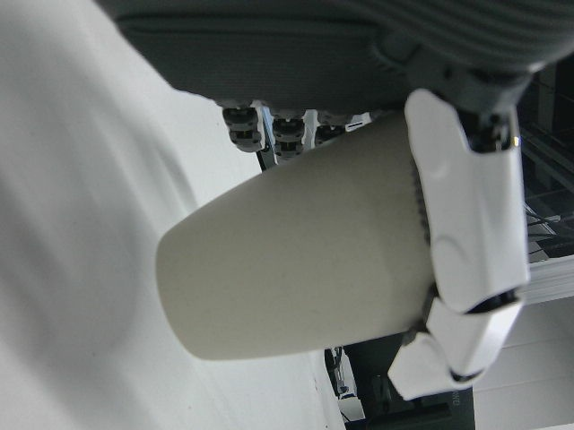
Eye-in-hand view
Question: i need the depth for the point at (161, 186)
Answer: 24.8 cm

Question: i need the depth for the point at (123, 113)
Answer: 22.0 cm

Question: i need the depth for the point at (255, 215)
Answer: 11.4 cm

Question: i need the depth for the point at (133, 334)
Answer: 18.4 cm

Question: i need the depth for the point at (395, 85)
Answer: 8.6 cm

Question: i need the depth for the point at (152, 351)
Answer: 19.6 cm

